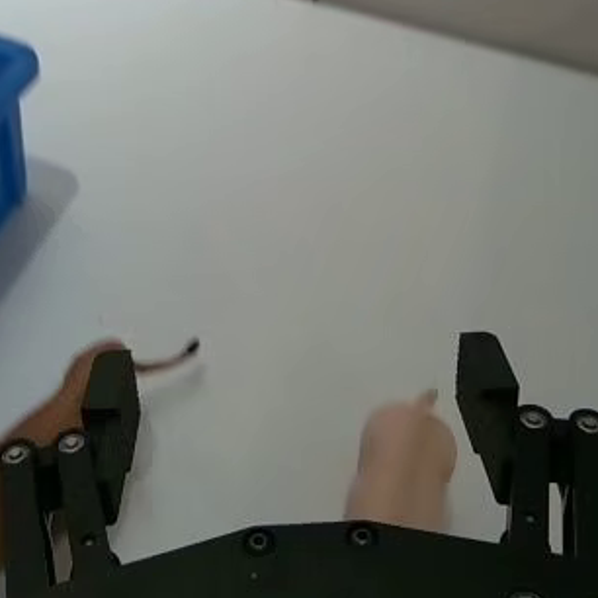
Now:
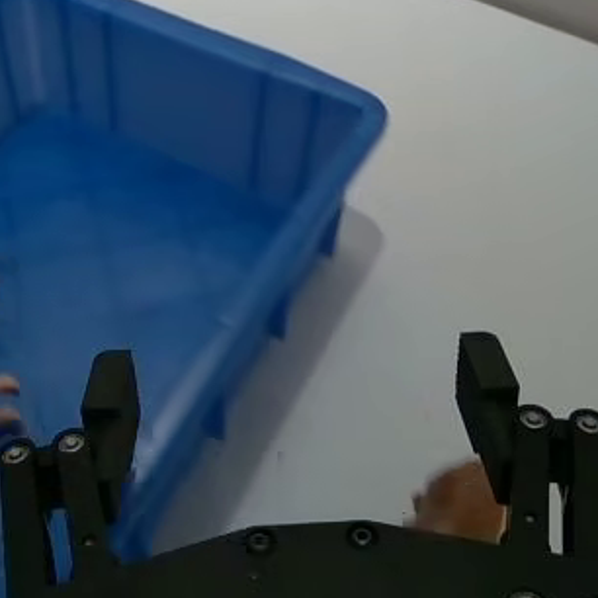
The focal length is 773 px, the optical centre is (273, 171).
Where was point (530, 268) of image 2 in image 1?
[218, 193]
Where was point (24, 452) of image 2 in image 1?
on the gripper
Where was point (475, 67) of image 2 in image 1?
[179, 27]
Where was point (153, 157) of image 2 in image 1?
out of view
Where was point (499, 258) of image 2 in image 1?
[189, 189]
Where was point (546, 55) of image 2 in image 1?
[247, 11]
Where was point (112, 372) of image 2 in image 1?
on the gripper
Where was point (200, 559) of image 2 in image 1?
on the gripper
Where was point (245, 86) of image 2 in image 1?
out of view
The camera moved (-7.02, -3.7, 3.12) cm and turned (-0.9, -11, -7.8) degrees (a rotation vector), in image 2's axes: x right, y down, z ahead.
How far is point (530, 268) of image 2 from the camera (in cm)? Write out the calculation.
In image 1: (218, 193)
Lens distortion: small
Corrected for the turn = (218, 193) rotated by (0.9, 11, 7.8) degrees = (365, 183)
Disparity in x = 365 − 530 = -165 px
Pixels from centre = 365 − 273 = 92 px
Depth = (focal length × move right − pixels from centre × move ahead) / disparity = (773 × (-7.02) − 92 × 3.12) / (-165) = (-5426.46 − 287.04) / (-165) = -5713.5 / (-165) = 34.6 cm
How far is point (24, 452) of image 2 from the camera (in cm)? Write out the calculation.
In image 1: it moves with the camera, so can't triangulate
Depth by eye ≈ 14.5 cm
